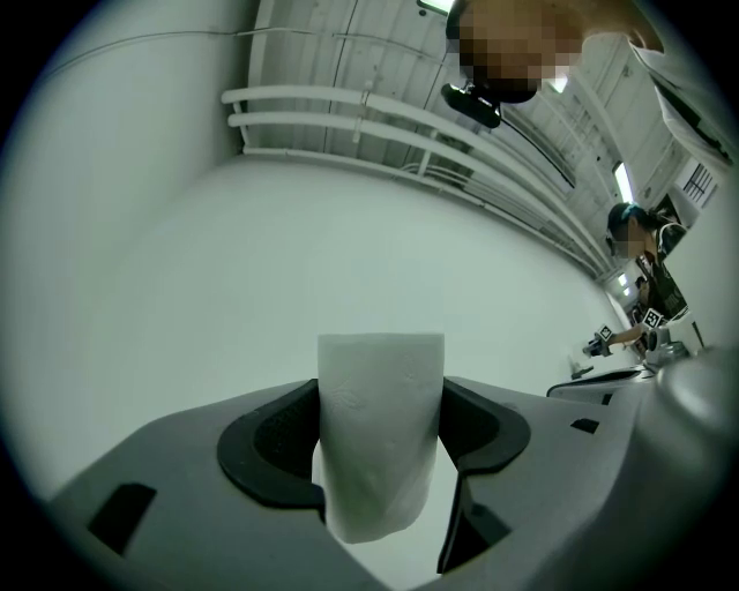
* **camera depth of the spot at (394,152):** 116.8 centimetres
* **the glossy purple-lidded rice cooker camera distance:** not in this picture
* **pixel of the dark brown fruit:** dark brown fruit not visible
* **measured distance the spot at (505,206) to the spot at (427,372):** 186.2 centimetres
